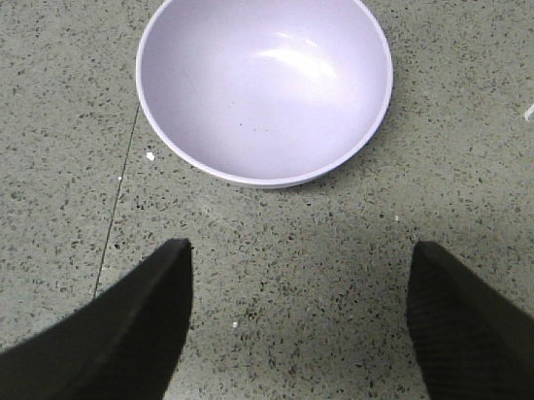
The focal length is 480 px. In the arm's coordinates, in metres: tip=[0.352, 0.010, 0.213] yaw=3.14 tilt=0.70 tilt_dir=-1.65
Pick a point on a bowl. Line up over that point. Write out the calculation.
Bowl: at (264, 69)
Going straight down, the gripper lands at: (282, 299)
Gap right in the picture ≈ -0.015 m
Gap up in the picture ≈ 0.138 m
Picture right, in the arm's axes = (cos(yaw), sin(yaw)) = (cos(3.14), sin(3.14)) = (-1.000, 0.002)
Picture up, in the arm's axes = (-sin(yaw), cos(yaw)) = (-0.002, -1.000)
Move = gap right × picture right + gap up × picture up = -0.015 × (-1.000, 0.002) + 0.138 × (-0.002, -1.000) = (0.015, -0.138) m
Target = tip + move = (0.352, 0.010) + (0.015, -0.138) = (0.367, -0.128) m
Length of the move = √(0.015² + (-0.138)²) = 0.139 m
Lined up to begin with (within 0.02 m)? 0.139 ≥ 0.02, so no
